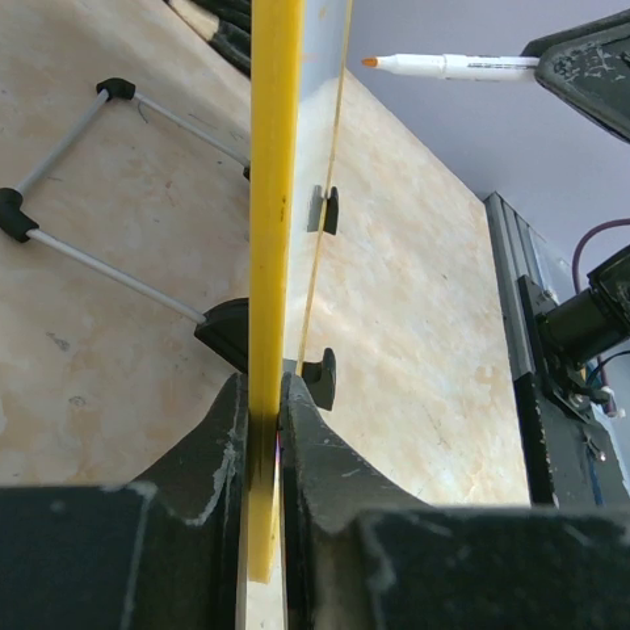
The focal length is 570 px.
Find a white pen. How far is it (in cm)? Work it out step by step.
Pixel: (441, 66)
Endpoints: (362, 63), (534, 70)
Size in the image = sqrt((534 - 362)^2 + (70 - 63)^2) = 172 px
Actual size: about 7.3 cm
Depth = focal length * actual size / size in the image = 570 * 7.3 / 172 = 24.2 cm
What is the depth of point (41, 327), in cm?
22.2
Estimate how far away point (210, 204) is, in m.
0.34
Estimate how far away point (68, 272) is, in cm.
24.7
